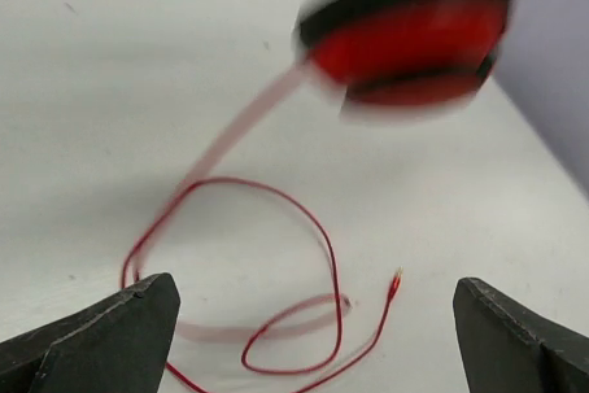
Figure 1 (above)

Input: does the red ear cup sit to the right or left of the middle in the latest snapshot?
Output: Right
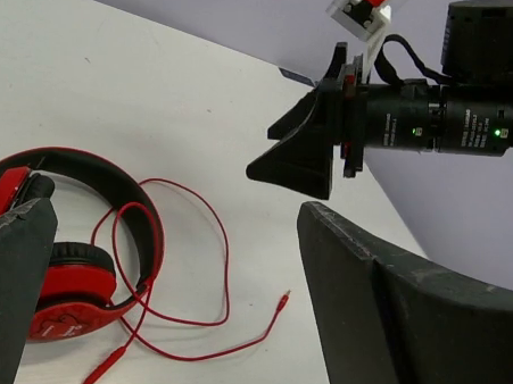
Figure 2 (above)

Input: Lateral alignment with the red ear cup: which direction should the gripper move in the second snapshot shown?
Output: Left
